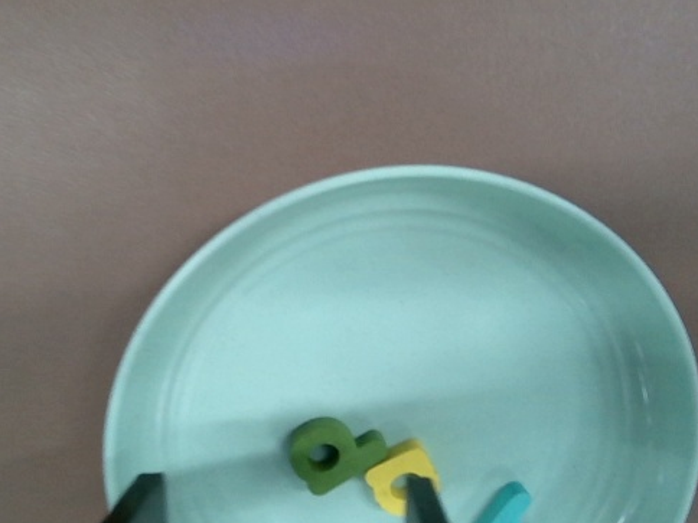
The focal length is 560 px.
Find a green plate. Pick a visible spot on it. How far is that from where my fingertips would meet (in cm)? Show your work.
Where the fingertips would meet: pixel (288, 502), depth ≈ 16.4 cm
Green plate: pixel (437, 297), depth ≈ 19.4 cm
Ahead = object depth − fingertip depth = 19.4 − 16.4 = 3.0 cm
Right of the fingertips ≈ 5.0 cm
Down from the fingertips ≈ -6.0 cm
Total distance = √(ahead² + right² + down²) = √(3.0² + 5.0² + (-6.0)²) = 8.4 cm
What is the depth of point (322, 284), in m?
0.19
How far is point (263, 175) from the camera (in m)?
0.19
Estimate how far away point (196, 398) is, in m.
0.19
